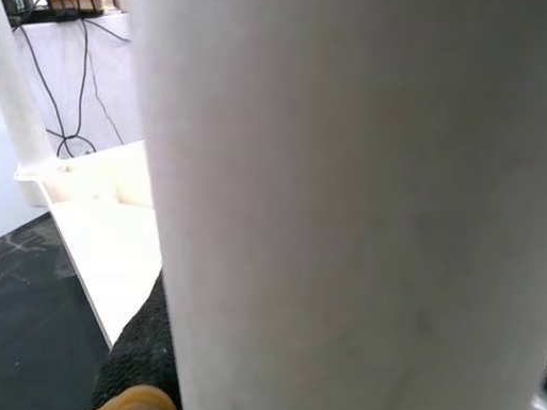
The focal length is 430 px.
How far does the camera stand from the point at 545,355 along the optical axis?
2.42 inches

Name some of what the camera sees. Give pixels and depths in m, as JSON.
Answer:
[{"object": "leg", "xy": [368, 210], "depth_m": 0.047}]

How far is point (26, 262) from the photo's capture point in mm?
361

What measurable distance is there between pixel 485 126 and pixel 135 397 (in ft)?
0.20

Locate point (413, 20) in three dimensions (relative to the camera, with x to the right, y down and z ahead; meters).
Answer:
(0.013, -0.018, 0.041)

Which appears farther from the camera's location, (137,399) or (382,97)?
(137,399)

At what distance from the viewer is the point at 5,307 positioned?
1.024 feet

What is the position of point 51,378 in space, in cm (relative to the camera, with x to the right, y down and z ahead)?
(-13.5, 10.6, 25.5)

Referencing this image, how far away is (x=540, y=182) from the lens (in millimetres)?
47

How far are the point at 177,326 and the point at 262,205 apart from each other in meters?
0.03

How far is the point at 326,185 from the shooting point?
4.7 centimetres

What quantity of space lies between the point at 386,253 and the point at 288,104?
2.0cm

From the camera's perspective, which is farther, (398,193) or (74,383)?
(74,383)

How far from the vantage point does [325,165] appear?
46mm

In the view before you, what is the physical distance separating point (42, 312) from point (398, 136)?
0.33 m

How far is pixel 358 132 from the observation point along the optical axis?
4.5 centimetres

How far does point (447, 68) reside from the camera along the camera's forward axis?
0.140ft

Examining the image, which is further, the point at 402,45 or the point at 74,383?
the point at 74,383
